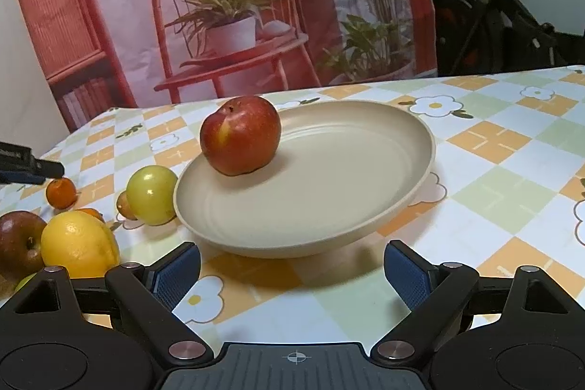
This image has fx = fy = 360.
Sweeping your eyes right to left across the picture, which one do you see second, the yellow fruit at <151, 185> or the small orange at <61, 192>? the small orange
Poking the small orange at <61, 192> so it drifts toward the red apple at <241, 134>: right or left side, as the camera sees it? left
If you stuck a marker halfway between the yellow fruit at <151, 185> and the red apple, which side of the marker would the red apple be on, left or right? right
